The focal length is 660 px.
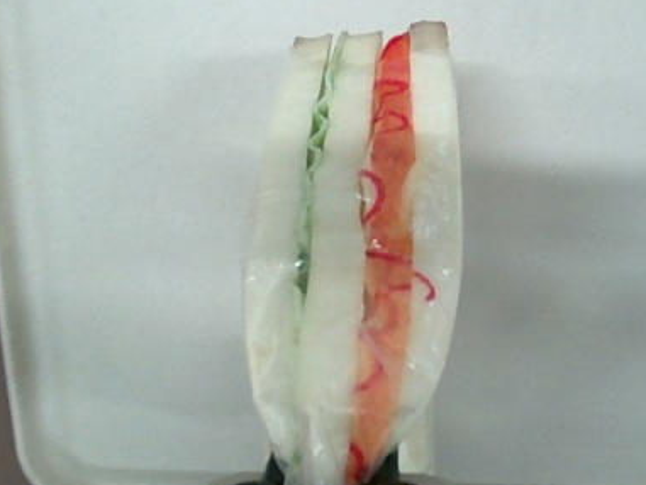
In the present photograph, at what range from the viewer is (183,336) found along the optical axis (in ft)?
0.958

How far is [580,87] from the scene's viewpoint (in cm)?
24.2

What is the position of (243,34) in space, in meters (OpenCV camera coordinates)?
(-0.030, -0.079, 0.252)

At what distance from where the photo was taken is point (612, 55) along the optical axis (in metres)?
0.238

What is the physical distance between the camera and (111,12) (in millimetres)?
256

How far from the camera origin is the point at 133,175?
27.4 cm

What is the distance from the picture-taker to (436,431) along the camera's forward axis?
291 mm

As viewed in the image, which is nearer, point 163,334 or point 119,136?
point 119,136

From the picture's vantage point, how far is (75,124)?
10.65 inches

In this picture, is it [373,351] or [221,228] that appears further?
[221,228]

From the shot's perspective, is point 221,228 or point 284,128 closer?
point 284,128

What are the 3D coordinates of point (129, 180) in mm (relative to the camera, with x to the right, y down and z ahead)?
(-77, -25, 275)

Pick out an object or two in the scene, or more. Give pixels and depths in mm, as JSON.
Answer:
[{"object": "sandwich", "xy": [355, 270], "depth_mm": 150}]

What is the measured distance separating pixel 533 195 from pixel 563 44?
0.059m

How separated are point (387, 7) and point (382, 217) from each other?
12.0cm

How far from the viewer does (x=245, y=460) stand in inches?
12.10

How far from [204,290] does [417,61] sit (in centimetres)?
14.6
